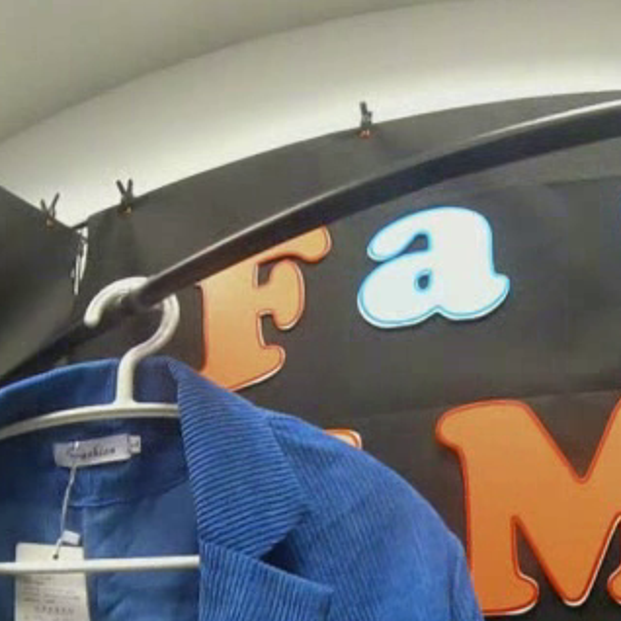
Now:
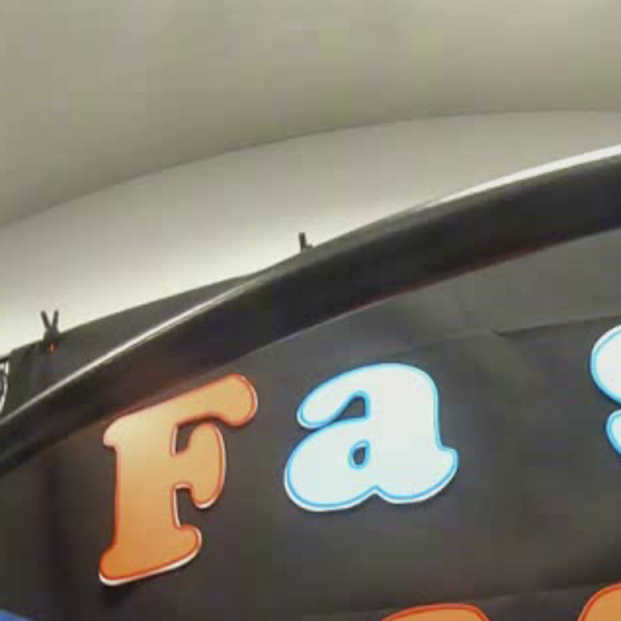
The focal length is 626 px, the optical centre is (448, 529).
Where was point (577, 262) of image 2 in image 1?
[614, 125]
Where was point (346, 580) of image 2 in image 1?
[412, 383]
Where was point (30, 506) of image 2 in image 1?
hidden
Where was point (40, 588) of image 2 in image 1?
hidden
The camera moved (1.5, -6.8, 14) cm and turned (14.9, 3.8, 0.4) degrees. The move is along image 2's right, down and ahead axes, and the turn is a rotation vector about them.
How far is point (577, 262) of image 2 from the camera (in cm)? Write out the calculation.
In image 1: (614, 125)
Lens distortion: too large to triangulate
Estimated depth: about 91.8 cm
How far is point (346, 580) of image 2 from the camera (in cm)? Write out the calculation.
In image 1: (412, 383)
Lens distortion: too large to triangulate
Estimated depth: about 74.1 cm
